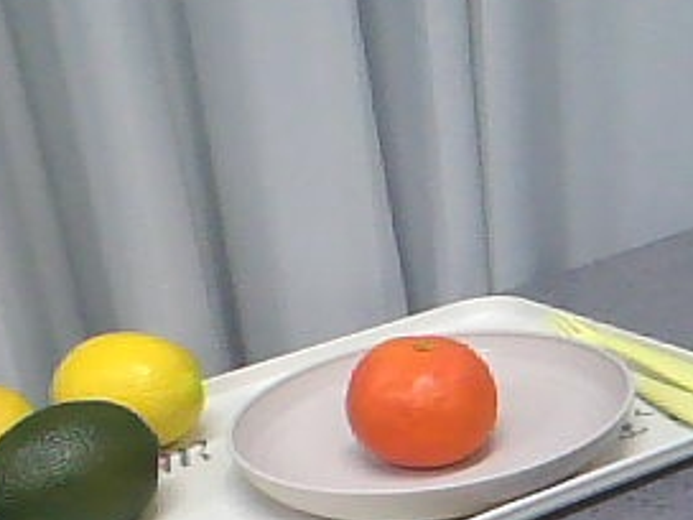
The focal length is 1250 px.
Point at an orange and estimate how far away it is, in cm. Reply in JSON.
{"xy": [419, 404], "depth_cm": 55.9}
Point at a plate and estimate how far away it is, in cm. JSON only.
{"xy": [566, 391], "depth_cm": 63.5}
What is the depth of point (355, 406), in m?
0.578
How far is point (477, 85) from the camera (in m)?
0.804
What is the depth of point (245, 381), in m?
0.728
